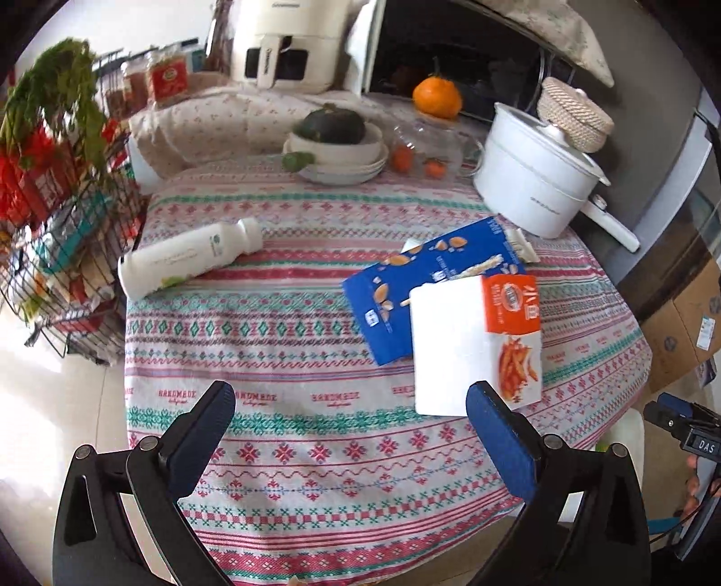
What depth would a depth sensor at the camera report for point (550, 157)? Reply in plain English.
I'd estimate 29.8cm.
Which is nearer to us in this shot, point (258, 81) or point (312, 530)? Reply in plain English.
Point (312, 530), I think.
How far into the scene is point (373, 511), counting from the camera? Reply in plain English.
Point (373, 511) sits about 17.3cm away.
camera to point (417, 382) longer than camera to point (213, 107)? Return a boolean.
false
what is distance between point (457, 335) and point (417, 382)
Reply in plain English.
I'd say 5.4cm.
